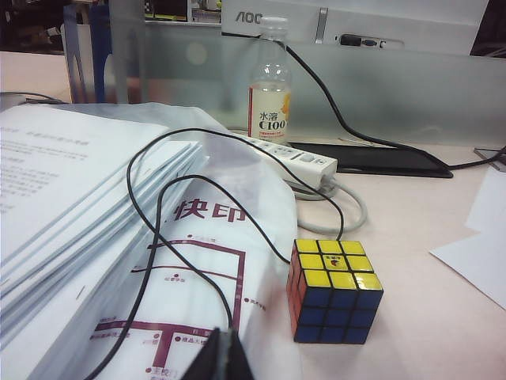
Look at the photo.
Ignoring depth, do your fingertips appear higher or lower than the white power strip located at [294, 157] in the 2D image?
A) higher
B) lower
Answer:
B
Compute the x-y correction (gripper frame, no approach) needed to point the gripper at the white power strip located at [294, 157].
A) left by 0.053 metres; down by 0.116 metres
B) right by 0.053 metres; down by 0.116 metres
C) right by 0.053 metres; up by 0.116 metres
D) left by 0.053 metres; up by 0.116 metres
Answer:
B
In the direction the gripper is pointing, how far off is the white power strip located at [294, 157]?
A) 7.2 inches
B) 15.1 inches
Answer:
B
